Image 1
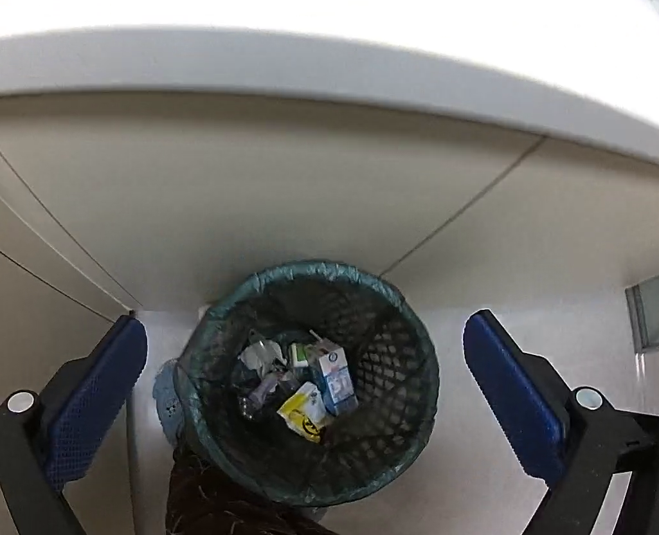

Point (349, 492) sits 38 cm from the camera.
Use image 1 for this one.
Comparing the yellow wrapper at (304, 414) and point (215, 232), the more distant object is the yellow wrapper at (304, 414).
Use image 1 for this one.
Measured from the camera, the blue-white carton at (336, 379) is 59 cm away.
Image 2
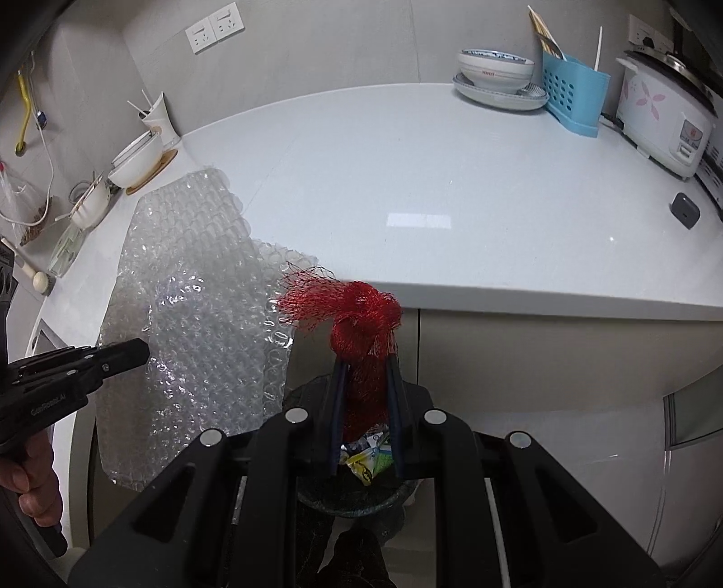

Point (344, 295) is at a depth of 12 cm.
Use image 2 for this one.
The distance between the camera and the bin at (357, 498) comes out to 44 cm.
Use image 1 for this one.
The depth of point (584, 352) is 113 cm.
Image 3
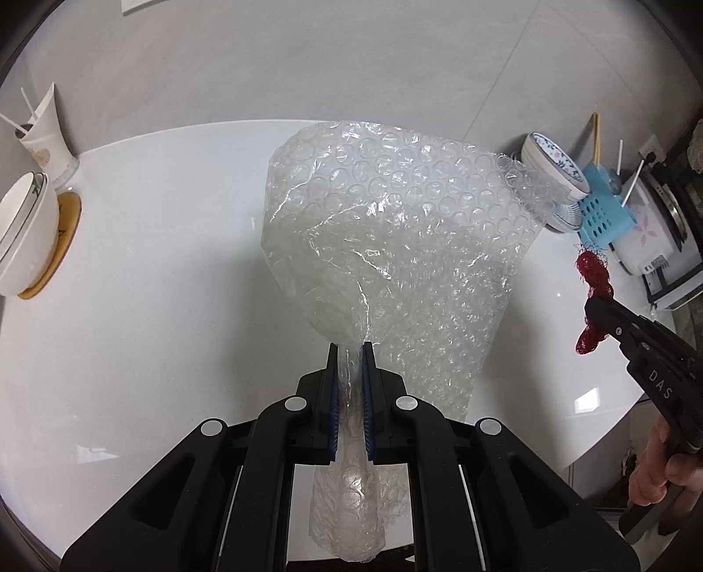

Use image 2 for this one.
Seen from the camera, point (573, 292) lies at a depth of 18 cm.
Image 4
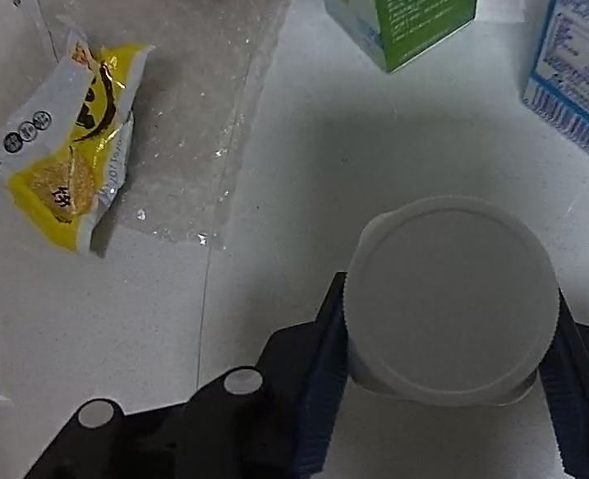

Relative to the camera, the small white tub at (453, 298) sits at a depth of 9 cm.
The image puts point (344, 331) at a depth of 10 cm.
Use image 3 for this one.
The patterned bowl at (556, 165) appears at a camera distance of 30 cm.
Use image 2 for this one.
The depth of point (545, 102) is 33 cm.
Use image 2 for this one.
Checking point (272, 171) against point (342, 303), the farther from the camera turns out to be point (272, 171).
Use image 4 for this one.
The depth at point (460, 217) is 9 cm.
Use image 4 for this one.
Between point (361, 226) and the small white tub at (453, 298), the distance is 10 cm.
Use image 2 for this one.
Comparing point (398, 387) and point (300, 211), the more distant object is point (300, 211).
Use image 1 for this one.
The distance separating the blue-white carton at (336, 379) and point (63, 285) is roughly 41 cm.
